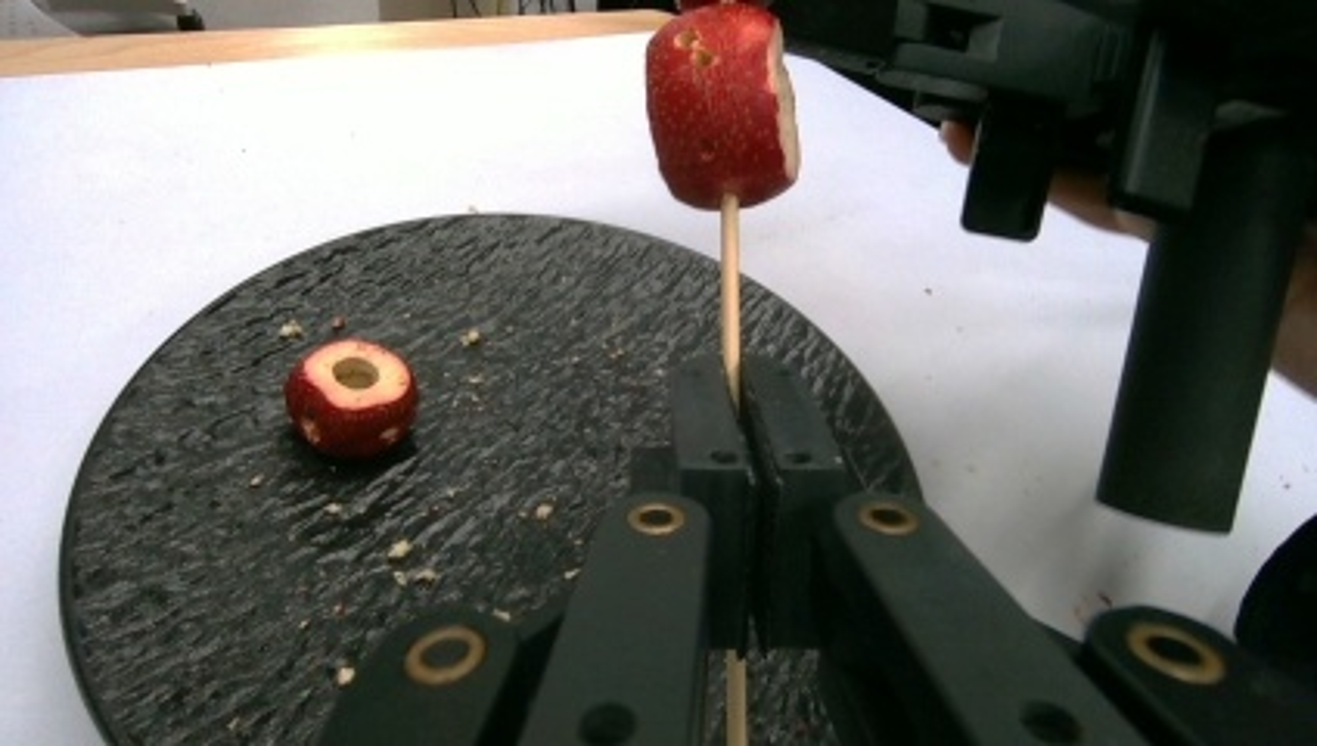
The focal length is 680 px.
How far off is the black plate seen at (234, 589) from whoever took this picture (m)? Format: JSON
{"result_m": 0.141}
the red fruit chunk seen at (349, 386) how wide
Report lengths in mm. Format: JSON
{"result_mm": 29}
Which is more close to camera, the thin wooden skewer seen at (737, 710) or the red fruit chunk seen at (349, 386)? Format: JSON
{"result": "thin wooden skewer"}
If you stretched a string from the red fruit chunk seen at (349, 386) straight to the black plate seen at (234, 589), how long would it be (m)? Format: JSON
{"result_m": 0.054}
